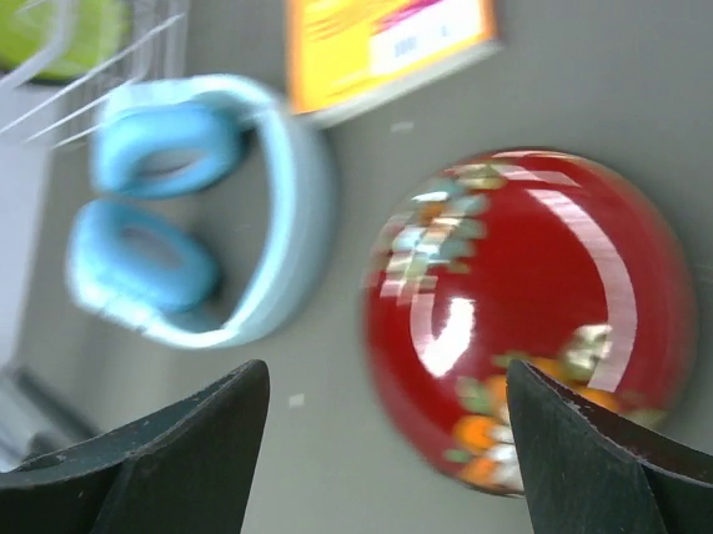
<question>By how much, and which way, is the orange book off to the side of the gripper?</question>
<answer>2.0 cm left</answer>
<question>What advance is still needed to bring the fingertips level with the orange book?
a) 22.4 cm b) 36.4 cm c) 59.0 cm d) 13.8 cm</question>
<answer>a)</answer>
